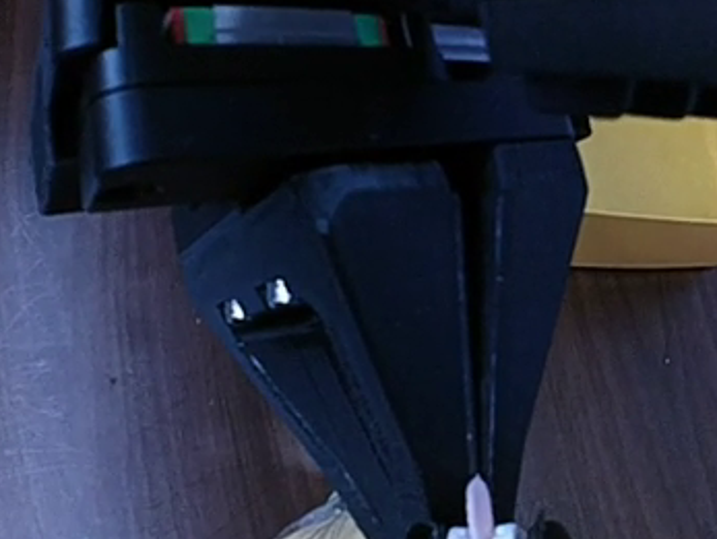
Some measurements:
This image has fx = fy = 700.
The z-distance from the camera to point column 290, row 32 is three inches.
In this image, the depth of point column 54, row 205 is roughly four inches.
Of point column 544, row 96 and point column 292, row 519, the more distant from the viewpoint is point column 292, row 519.
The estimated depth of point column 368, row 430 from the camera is five inches.
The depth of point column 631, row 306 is eighteen inches.
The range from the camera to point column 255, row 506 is fifteen inches.
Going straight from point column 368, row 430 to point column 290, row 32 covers three inches.
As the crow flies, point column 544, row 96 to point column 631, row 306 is seventeen inches.
